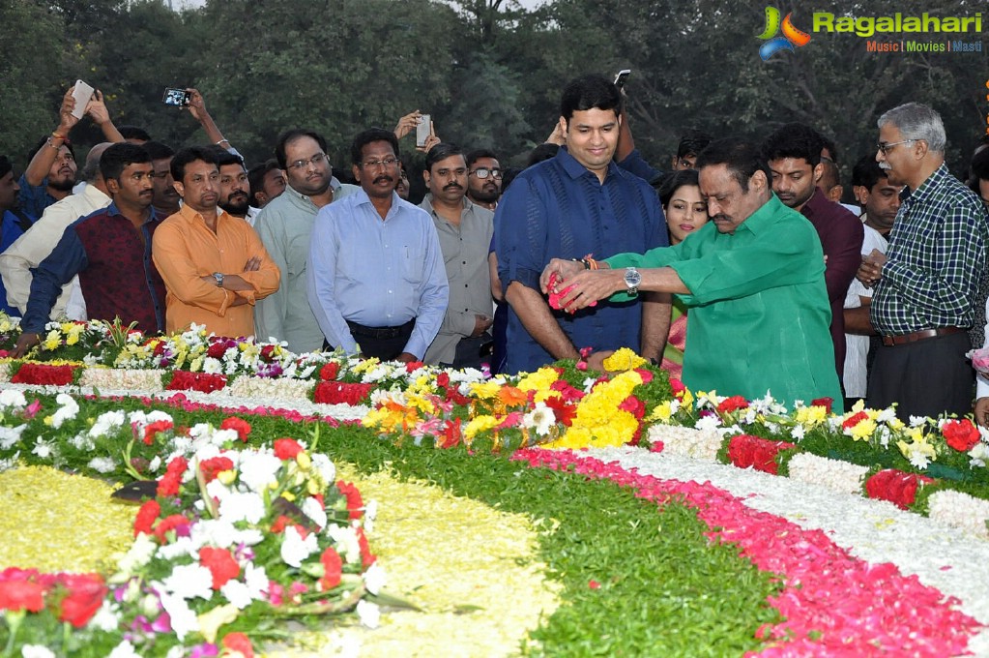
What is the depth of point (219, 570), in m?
2.807
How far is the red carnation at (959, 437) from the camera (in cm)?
464.5
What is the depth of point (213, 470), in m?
3.355
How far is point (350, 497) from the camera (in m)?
3.396
